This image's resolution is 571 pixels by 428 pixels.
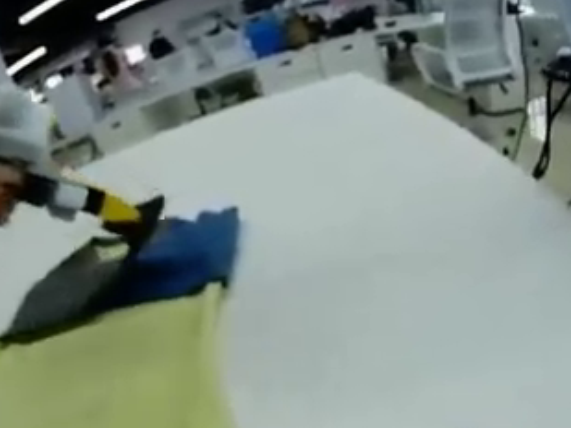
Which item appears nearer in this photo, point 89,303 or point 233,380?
point 233,380

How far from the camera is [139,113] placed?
2422mm

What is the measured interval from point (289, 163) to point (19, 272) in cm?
53.1

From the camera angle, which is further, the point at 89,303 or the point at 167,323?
the point at 89,303

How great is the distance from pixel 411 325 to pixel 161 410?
0.202 m

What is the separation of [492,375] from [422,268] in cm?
12.6

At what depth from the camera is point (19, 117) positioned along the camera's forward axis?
1.006 feet

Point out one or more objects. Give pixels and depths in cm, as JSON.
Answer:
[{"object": "big white table", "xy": [446, 279], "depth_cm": 31.0}, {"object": "garment", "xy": [115, 408], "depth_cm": 27.0}]

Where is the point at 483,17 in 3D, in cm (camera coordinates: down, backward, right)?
(-112.6, -179.5, 113.4)

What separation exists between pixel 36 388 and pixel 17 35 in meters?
6.349

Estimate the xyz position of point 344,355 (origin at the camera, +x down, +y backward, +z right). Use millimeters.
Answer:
(100, -270, 45)

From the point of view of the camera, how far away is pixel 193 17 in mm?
5795

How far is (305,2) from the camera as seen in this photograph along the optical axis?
522.5 cm

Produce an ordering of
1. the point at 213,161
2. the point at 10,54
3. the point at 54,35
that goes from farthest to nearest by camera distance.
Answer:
the point at 54,35 > the point at 10,54 > the point at 213,161

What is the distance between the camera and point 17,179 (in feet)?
1.005

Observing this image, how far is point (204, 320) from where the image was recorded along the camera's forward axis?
33.7 cm

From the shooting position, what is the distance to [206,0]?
5.698m

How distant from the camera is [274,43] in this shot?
2.443 m
